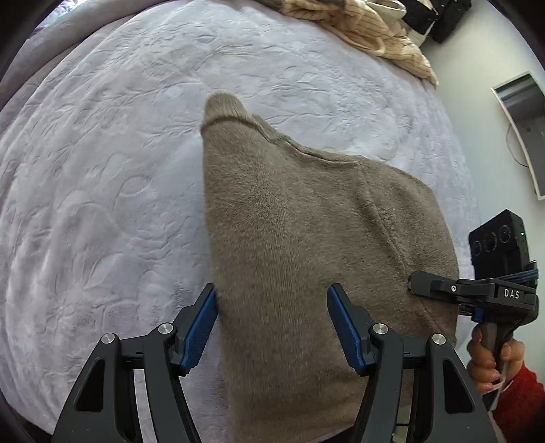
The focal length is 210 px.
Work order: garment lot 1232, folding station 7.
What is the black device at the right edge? It is another gripper, held by a person's hand.
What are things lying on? They are on a pale grey-lavender bedcover with an embossed pattern.
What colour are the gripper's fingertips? The gripper's fingertips are orange.
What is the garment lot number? Lot 1232
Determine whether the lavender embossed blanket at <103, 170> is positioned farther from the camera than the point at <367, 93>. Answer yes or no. No.
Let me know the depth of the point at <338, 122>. Maybe 24.6 cm.
